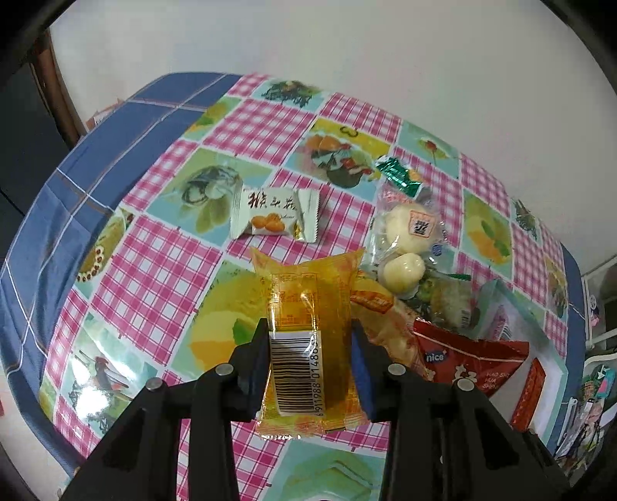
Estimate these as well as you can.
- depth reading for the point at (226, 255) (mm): 221
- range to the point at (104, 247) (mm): 204
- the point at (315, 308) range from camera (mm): 110
